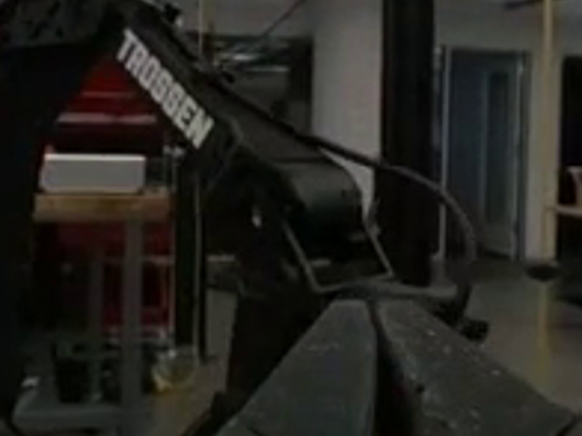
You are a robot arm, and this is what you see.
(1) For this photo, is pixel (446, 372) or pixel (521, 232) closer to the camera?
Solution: pixel (446, 372)
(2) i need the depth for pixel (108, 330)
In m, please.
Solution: 3.51 m
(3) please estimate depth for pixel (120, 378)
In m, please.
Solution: 3.36 m
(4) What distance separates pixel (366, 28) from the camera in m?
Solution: 5.01 m
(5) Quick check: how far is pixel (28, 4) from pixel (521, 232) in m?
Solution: 4.48 m
